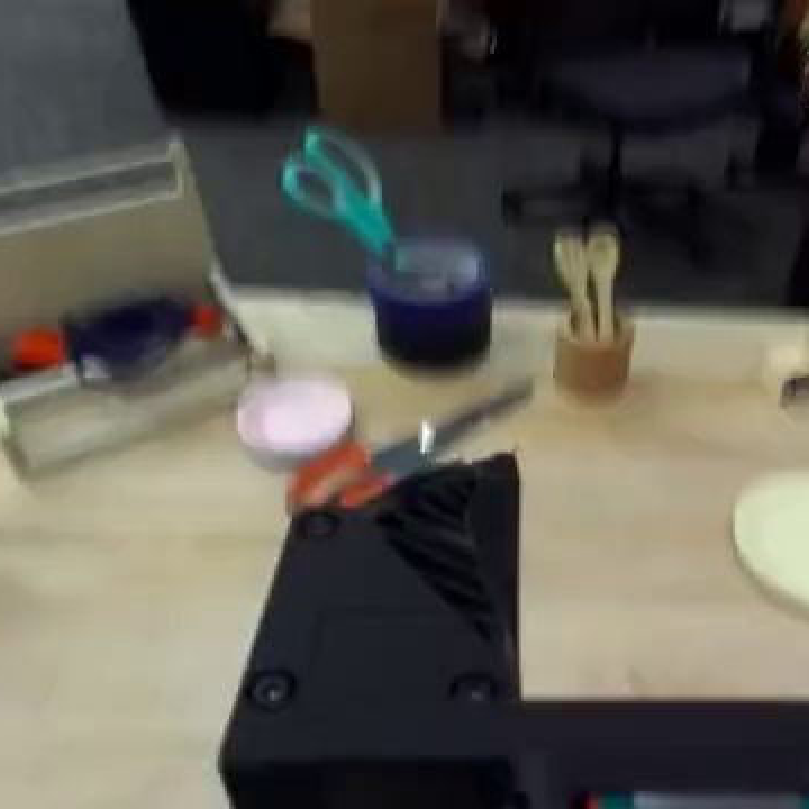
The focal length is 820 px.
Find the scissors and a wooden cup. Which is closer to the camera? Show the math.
Scissors: at (353, 473), depth ≈ 55.3 cm
Wooden cup: at (594, 362), depth ≈ 61.1 cm
Compare the depths: 55.3 < 61.1
Closer: scissors
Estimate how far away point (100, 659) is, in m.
0.450
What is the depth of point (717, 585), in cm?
50.9
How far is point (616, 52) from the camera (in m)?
2.434
